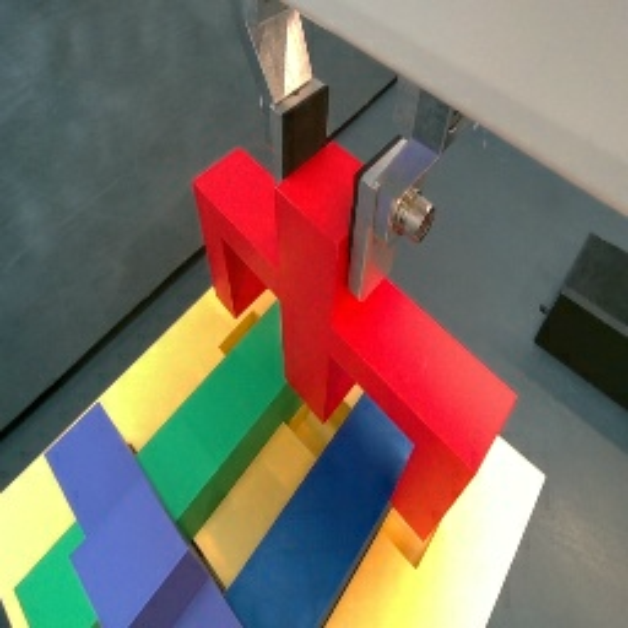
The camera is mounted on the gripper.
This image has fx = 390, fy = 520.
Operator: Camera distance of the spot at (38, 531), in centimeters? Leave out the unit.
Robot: 21.0
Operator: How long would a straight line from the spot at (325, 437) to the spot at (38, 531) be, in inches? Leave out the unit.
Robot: 6.7
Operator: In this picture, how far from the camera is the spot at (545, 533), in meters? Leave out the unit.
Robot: 0.253
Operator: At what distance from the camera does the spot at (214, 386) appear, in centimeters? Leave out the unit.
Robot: 21.7
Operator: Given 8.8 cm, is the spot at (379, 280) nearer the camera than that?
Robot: No.
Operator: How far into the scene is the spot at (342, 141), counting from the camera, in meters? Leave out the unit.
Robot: 0.465
